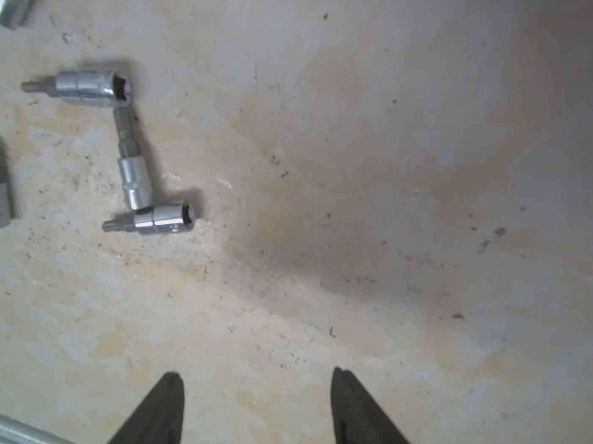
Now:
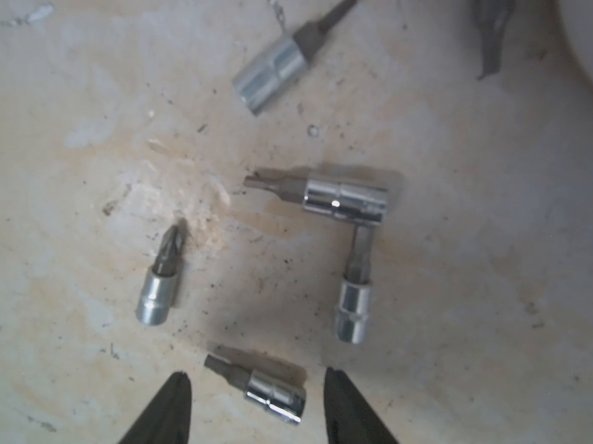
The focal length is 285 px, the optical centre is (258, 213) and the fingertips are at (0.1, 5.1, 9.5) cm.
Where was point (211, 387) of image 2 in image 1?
[71, 286]
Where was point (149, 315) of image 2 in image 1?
out of view
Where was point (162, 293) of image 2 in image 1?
out of view
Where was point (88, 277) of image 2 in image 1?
out of view
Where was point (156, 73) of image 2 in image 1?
out of view
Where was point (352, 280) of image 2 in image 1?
[122, 157]
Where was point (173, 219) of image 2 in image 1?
out of view
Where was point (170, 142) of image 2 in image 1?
out of view
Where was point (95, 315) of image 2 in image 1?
out of view
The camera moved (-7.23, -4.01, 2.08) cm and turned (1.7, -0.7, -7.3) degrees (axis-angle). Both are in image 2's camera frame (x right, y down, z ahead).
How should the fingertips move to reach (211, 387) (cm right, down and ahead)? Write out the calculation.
Match in image 1: (71, 286)
Lens distortion: small
Corrected for the turn = (71, 286) rotated by (-1.7, 0.7, 7.3) degrees = (66, 270)
Shift in x = 66 − 211 = -145 px
Pixels from centre = 66 − 258 = -192 px
Depth = (focal length × move right − pixels from centre × move ahead) ÷ shift = (285 × (-7.23) − (-192) × 2.08) ÷ (-145) = (-2060.55 − (-399.36)) ÷ (-145) = -1661.19 ÷ (-145) = 11.5 cm
Right of the camera ≈ -1.9 cm
Down from the camera ≈ 6.6 cm
Offset = (right, down, depth) − fingertips = (-1.9, 6.6, 11.5) − (0.1, 5.1, 9.5) = (-2.0, 1.5, 2.0) cm
Between the fingers? no
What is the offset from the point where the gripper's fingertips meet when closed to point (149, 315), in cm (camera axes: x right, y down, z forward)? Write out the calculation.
Match in image 1: out of view, so can't triangulate
Depth by eye ≈ 9.7 cm
Right of the camera ≈ -3.7 cm
Down from the camera ≈ 3.2 cm
Offset = (right, down, depth) − fingertips = (-3.7, 3.2, 9.7) − (0.1, 5.1, 9.5) = (-3.8, -1.9, 0.2) cm
Between the fingers? maybe
